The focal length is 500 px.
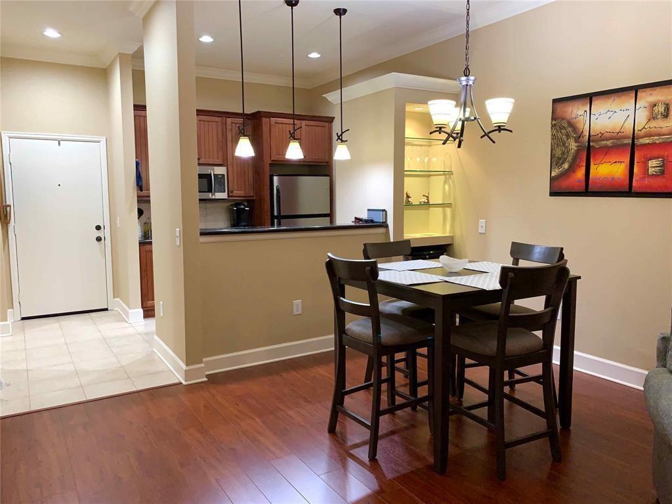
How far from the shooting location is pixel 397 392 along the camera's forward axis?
294cm

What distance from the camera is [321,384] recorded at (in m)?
3.56

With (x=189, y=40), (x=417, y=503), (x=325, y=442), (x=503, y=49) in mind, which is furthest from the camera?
(x=503, y=49)

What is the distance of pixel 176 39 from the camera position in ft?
11.0

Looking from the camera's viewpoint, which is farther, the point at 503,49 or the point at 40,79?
the point at 40,79

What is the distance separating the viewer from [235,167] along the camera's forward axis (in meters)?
6.09

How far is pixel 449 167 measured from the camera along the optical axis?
4863mm

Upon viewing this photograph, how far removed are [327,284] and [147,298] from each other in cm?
241

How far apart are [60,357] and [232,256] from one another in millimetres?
1794

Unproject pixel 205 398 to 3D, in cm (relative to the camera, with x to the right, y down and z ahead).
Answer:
(-87, 98, 332)

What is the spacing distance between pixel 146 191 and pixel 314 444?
157 inches

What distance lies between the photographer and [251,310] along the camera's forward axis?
394 cm

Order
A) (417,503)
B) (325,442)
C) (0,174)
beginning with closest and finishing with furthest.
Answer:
(417,503) → (325,442) → (0,174)

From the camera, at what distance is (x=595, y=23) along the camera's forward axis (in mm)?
3518

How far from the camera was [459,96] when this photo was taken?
15.5 feet

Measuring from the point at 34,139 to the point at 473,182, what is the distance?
4649 millimetres

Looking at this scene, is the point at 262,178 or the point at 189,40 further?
the point at 262,178

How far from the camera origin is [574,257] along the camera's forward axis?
379 cm

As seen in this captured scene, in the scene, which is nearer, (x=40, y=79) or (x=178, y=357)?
(x=178, y=357)

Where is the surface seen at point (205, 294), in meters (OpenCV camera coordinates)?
(-0.98, 0.32, 3.73)

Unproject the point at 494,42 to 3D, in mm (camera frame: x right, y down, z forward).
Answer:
(1355, -1787, 4246)

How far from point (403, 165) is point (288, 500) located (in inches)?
124

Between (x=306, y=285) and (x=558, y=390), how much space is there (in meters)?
2.06
